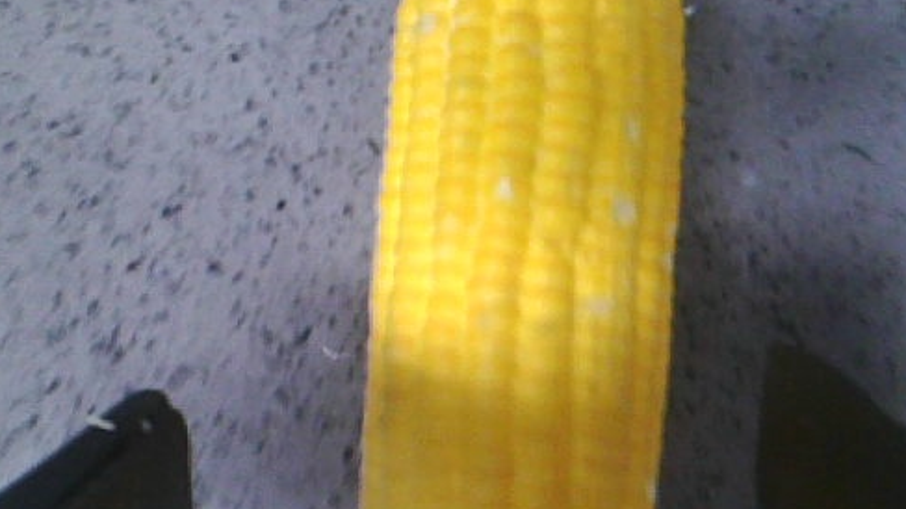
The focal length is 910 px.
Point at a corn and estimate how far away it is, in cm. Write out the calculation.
Location: (530, 201)
Endpoints: (375, 270), (671, 291)
Size in the image = sqrt((671 - 375)^2 + (291 - 270)^2) = 297 px
Real size: about 4.6 cm
Distance from the camera = focal length * real size / size in the image = 910 * 4.6 / 297 = 14.1 cm
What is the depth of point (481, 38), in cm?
13.9
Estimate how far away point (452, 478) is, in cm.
12.9
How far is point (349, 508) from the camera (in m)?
0.170
